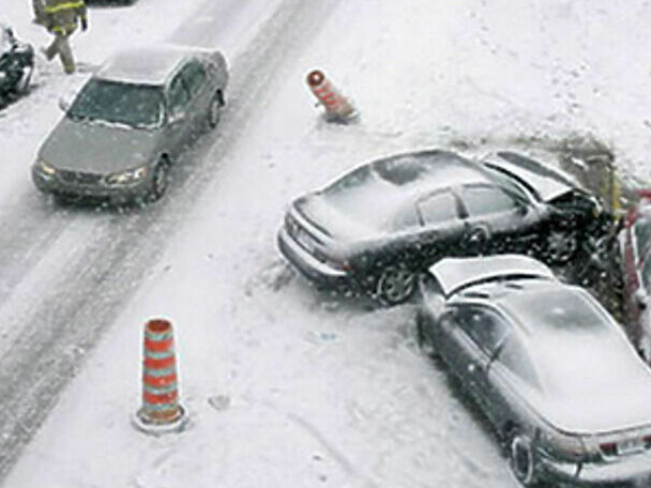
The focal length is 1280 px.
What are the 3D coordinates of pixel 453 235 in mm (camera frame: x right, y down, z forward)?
(1504, -95, 15079)

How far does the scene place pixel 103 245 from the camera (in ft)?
52.8

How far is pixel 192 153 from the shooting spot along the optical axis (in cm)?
1861

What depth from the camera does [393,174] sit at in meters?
15.5

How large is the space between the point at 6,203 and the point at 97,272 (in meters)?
2.39

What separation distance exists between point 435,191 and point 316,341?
2.39 m

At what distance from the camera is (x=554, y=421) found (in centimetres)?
1182

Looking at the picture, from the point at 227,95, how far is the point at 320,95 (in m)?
1.96

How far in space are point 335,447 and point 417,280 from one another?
3117 millimetres

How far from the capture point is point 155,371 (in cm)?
1233

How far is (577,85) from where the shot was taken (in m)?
21.2

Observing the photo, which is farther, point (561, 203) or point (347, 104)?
point (347, 104)

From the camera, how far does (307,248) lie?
14.9 metres

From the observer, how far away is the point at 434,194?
49.6 ft

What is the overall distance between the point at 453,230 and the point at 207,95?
17.6 feet

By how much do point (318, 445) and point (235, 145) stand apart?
24.2 feet

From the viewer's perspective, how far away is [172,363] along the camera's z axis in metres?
12.4

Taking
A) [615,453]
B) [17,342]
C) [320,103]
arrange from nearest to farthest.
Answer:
[615,453], [17,342], [320,103]

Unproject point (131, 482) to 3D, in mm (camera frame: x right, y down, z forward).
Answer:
(-1801, 2207, 11835)

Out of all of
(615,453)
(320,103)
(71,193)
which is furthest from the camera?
(320,103)

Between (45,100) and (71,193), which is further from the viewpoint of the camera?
(45,100)

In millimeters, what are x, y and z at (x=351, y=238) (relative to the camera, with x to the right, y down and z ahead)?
(301, -68, 14710)

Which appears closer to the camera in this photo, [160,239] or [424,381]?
[424,381]
